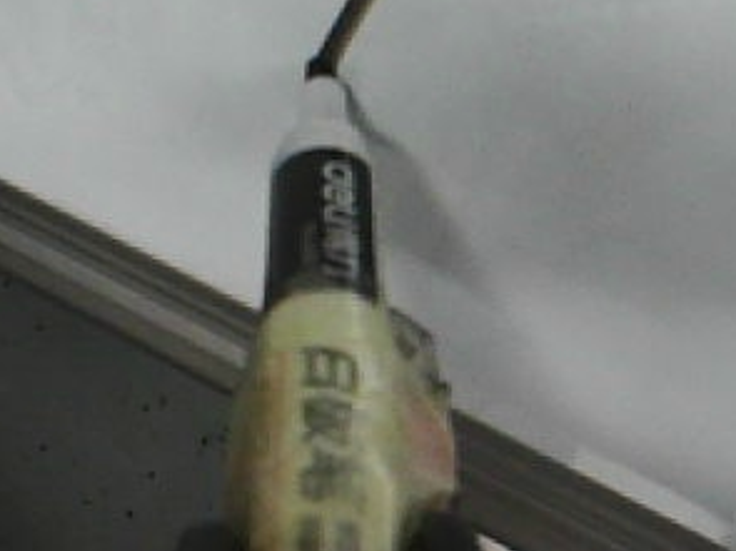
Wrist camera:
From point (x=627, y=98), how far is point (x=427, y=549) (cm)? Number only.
7.5
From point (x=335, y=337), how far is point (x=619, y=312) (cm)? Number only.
6.4
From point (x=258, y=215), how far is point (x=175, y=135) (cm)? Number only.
1.9
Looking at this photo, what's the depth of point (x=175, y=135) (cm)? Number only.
20.1
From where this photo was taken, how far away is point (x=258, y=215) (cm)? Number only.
20.2
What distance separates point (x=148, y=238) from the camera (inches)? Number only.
8.6
